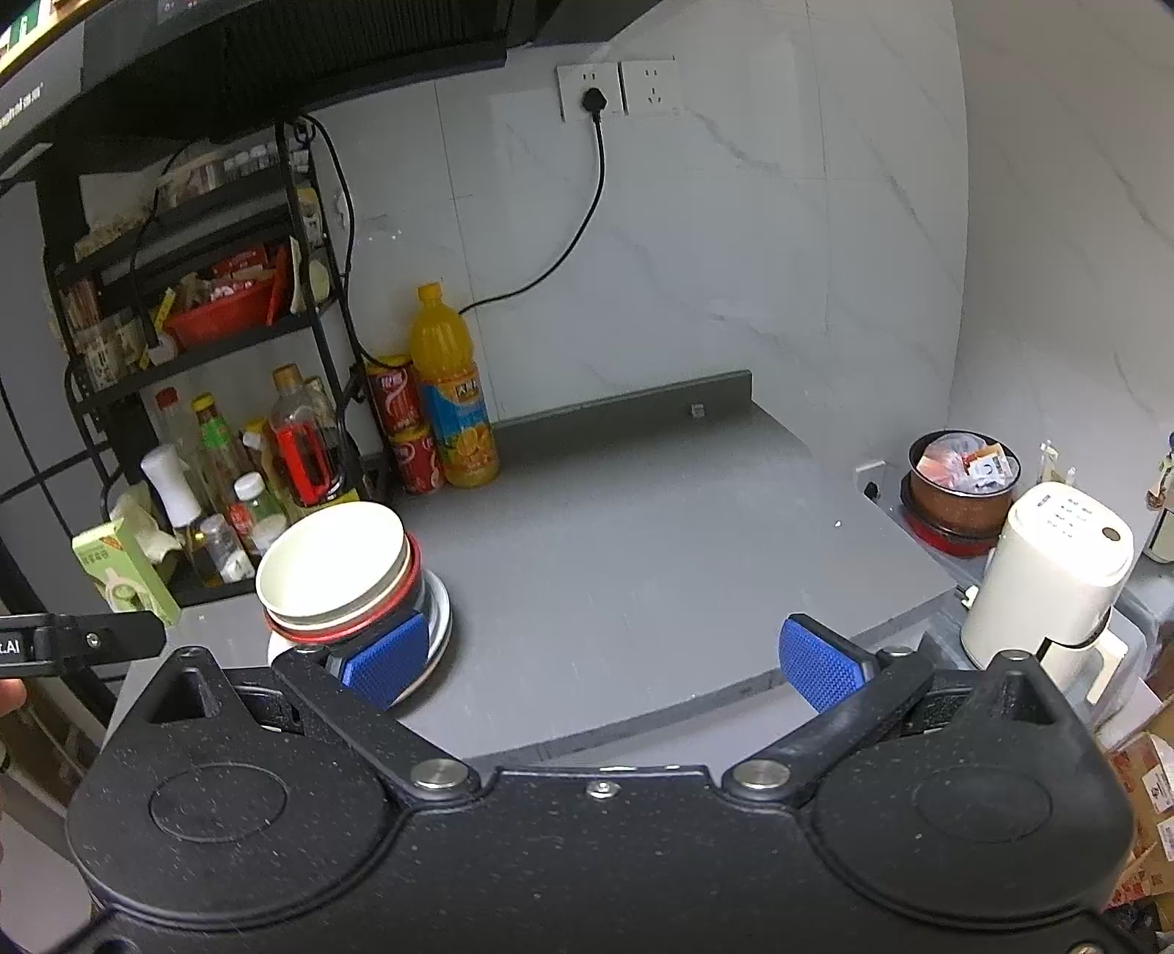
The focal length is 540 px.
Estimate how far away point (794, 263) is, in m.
0.786
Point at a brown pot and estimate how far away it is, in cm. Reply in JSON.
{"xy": [976, 514], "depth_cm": 77.4}
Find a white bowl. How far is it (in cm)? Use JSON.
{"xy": [323, 568], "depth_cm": 46.4}
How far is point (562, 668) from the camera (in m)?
0.464
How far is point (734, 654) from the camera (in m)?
0.453
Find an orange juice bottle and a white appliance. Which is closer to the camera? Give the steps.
Orange juice bottle: at (442, 346), depth: about 63.3 cm
White appliance: at (1062, 561), depth: about 46.8 cm
Comparison: 46.8 < 63.3
Answer: white appliance
